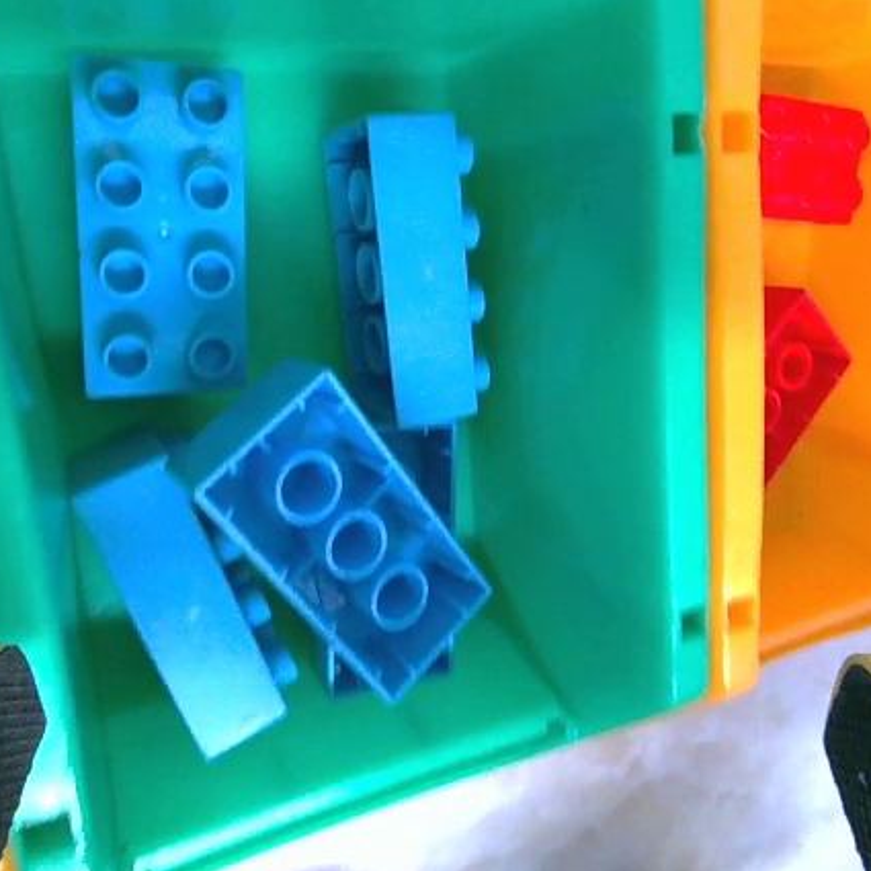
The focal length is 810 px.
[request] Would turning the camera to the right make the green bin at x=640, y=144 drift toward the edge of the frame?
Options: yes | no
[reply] no
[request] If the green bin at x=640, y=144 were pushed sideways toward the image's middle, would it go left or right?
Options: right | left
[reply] left
